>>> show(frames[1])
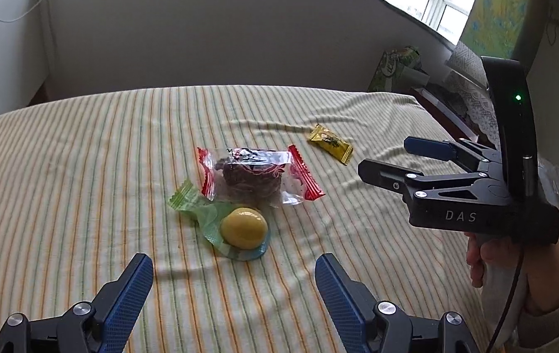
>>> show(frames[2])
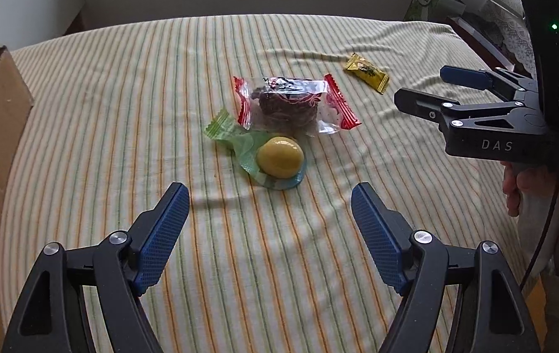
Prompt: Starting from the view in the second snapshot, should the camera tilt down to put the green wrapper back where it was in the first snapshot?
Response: no

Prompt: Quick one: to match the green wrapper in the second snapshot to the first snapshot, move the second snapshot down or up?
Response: down

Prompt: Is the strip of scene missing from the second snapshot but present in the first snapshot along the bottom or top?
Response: top

